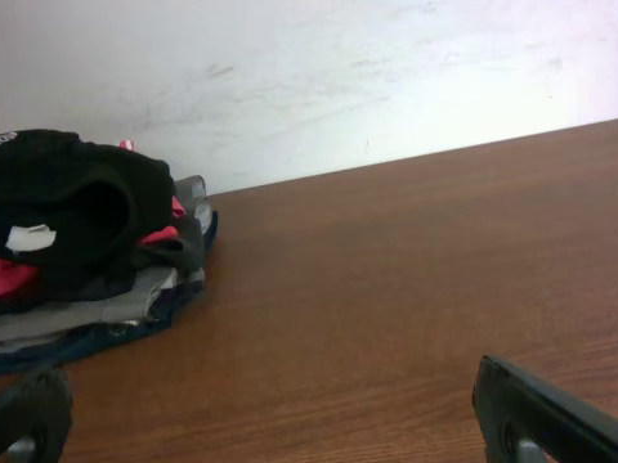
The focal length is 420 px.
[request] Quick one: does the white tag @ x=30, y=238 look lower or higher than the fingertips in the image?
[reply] higher
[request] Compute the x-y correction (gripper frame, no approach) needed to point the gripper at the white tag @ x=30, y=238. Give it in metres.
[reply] 0.179 metres to the left, 0.065 metres down
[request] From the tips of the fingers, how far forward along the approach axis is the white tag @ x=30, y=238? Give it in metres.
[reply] 0.199 metres
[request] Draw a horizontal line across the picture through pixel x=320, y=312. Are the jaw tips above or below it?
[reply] below
